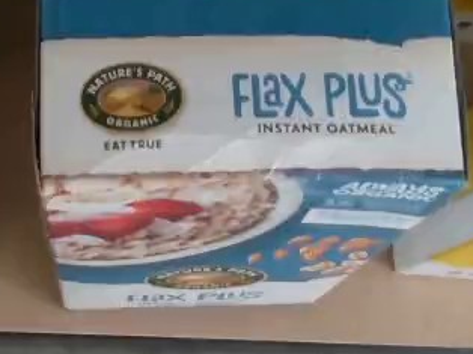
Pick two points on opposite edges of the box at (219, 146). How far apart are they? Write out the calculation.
Physical size ≈ 12.1 cm
Opposite edges: (39, 147), (461, 145)
Size in the image = √((461 − 39)² + (147 − 145)²) = 422 px
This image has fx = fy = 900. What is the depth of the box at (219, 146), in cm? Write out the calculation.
Distance = focal length × physical size ÷ size in the image = 900 × 12.1 ÷ 422 = 25.8 cm
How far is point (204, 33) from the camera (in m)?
0.268
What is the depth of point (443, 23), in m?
0.272
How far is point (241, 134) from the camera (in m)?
0.260
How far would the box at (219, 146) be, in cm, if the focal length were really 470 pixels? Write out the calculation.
Distance = focal length × physical size ÷ size in the image = 470 × 12.1 ÷ 422 = 13.5 cm
